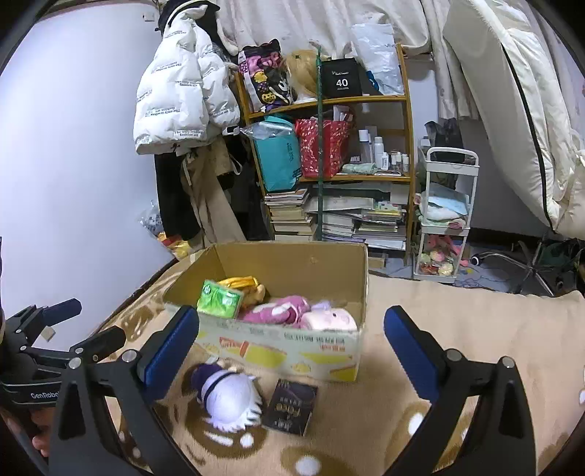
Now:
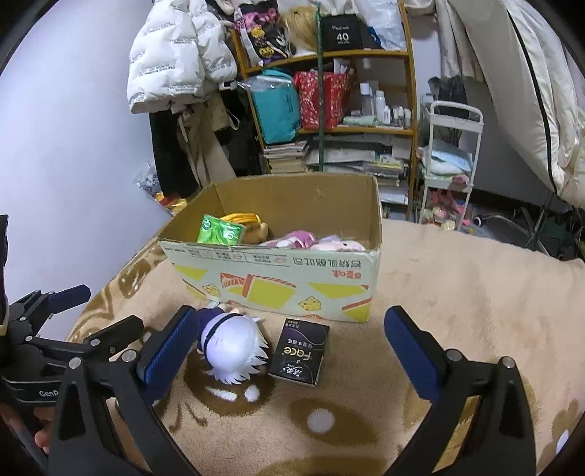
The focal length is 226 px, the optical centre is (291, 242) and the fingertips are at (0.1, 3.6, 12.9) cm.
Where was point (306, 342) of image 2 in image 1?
[296, 400]
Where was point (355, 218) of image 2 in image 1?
[347, 282]
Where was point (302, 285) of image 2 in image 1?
[293, 353]
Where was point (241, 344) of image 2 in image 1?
[237, 400]
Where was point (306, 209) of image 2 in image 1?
[301, 274]
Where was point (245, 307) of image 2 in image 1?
[242, 364]
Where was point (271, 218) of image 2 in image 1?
[268, 280]
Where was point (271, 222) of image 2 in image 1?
[268, 283]
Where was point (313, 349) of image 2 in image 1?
[302, 406]
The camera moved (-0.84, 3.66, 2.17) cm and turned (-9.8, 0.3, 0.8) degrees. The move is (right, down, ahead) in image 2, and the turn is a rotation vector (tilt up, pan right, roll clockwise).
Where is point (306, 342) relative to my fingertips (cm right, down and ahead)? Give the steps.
Same point in image 1: (296, 400)
Lens distortion: large, but it mostly cancels out here
Corrected for the turn = (296, 400) rotated by (9.8, -0.3, -0.8) degrees = (296, 348)
Disparity in x = 296 - 306 = -10 px
Pixels from centre = 296 - 291 = 5 px
Depth = (focal length × move right - pixels from centre × move ahead) / disparity = (226 × (-0.84) - 5 × 2.17) / (-10) = (-189.84 - 10.85) / (-10) = -200.69 / (-10) = 20.1 cm
Right of the camera ≈ 1.5 cm
Down from the camera ≈ 9.4 cm
Offset = (right, down, depth) - fingertips = (1.5, 9.4, 20.1) - (0.1, 3.6, 12.9) = (1.4, 5.8, 7.2) cm
If I closed now, would that point be between the fingertips? no
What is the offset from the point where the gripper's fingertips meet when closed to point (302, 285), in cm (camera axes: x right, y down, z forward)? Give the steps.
Same point in image 1: (293, 353)
Lens distortion: too large to triangulate
Estimated depth ≈ 21.1 cm
Right of the camera = (x - centre x) × depth / focal length = (302 - 291) × 21.1 / 226 = 1.0 cm
Down from the camera = (y - centre y) × depth / focal length = (285 - 242) × 21.1 / 226 = 4.0 cm
Offset = (right, down, depth) - fingertips = (1.0, 4.0, 21.1) - (0.1, 3.6, 12.9) = (0.9, 0.4, 8.2) cm
If I closed now, would that point be between the fingertips? no
